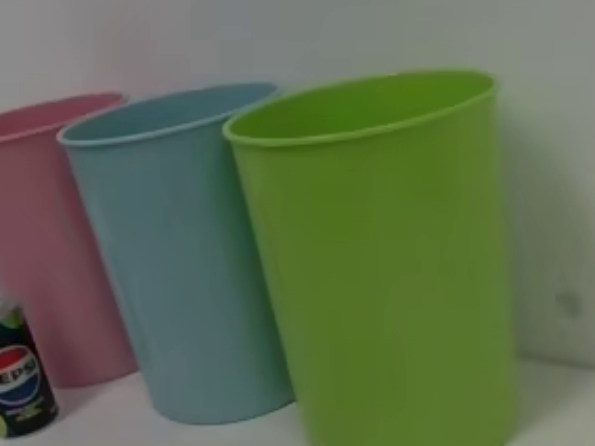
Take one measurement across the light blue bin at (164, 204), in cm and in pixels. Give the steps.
Actual size ~ 25.7 cm
Edges: (166, 98), (182, 422)
Apparent size = sqrt((182 - 166)**2 + (422 - 98)**2) = 324 px
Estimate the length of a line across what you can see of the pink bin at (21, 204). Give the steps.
Actual size ~ 26.4 cm
Edges: (27, 108), (95, 382)
Apparent size = sqrt((95 - 27)**2 + (382 - 108)**2) = 282 px
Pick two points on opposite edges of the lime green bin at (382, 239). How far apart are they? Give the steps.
Actual size ~ 14.2 cm
Edges: (270, 293), (505, 264)
Apparent size = sqrt((505 - 270)**2 + (293 - 264)**2) = 237 px
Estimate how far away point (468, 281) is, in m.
0.47
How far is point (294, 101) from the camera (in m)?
0.56
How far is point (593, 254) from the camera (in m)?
0.56
